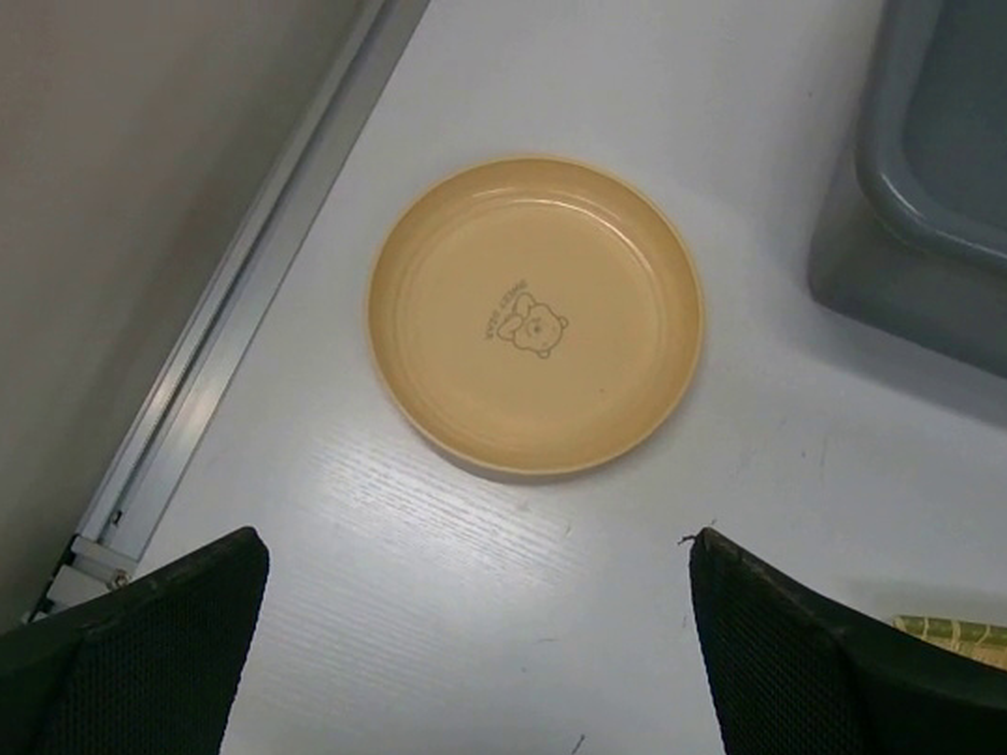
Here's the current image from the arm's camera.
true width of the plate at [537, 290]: 19.6 centimetres
